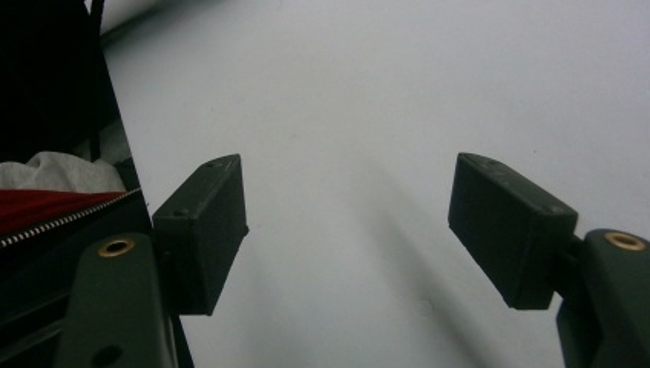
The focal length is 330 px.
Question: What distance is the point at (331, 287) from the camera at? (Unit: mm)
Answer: I'd estimate 151 millimetres.

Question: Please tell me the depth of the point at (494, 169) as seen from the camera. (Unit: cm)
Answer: 9.1 centimetres, roughly.

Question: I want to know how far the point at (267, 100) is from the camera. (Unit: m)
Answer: Close to 0.234 metres.

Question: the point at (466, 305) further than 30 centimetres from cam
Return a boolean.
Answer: false

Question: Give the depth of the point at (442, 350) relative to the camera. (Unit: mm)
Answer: Looks like 126 millimetres.

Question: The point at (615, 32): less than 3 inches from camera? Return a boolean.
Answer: false

